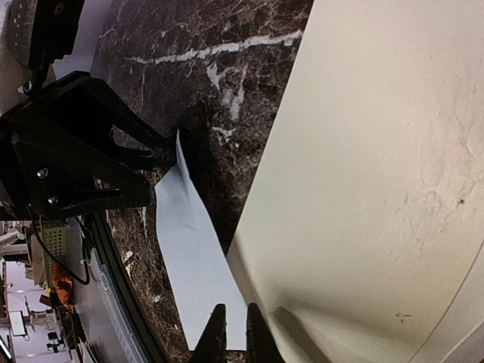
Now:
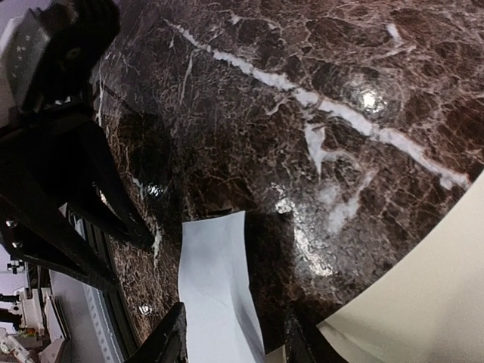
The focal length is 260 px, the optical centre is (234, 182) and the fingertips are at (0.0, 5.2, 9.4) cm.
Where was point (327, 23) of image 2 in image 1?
[208, 6]
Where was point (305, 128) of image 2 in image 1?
[206, 70]
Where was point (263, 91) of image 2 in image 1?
[183, 65]
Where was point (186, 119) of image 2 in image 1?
[146, 112]
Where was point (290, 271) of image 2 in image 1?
[219, 165]
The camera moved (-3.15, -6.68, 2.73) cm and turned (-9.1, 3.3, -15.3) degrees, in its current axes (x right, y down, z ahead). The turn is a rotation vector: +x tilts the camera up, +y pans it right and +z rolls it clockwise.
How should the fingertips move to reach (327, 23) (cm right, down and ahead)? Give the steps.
In image 1: (208, 6)
Lens distortion: too large to triangulate
Estimated depth ~ 9.4 cm
Right of the camera ~ 4.1 cm
Down from the camera ~ -7.0 cm
From the fingertips = (right, down, depth) - fingertips = (4.1, -7.0, 9.4) - (0.0, 5.2, 9.4) = (4.1, -12.2, 0.0) cm
Between the fingers? no
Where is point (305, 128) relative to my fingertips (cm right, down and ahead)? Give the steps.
In image 1: (206, 70)
Lens distortion: too large to triangulate
Estimated depth ~ 10.0 cm
Right of the camera = (x - centre x) * depth / focal length = (305 - 234) * 10.0 / 260 = 2.7 cm
Down from the camera = (y - centre y) * depth / focal length = (128 - 182) * 10.0 / 260 = -2.1 cm
From the fingertips = (right, down, depth) - fingertips = (2.7, -2.1, 10.0) - (0.0, 5.2, 9.4) = (2.7, -7.3, 0.6) cm
Between the fingers? no
